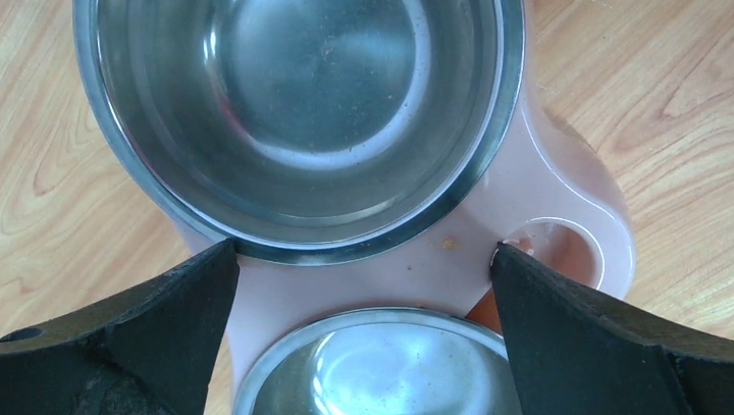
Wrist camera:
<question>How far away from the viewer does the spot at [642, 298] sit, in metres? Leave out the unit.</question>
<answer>0.198</answer>
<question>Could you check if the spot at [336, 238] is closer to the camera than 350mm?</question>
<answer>Yes.</answer>
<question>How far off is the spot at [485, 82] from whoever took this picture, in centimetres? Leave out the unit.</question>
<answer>12.7</answer>
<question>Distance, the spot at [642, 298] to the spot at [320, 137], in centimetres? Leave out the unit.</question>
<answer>16.1</answer>
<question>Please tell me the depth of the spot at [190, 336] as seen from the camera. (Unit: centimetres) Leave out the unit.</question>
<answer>10.8</answer>
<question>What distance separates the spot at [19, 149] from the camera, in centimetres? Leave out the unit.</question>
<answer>20.3</answer>
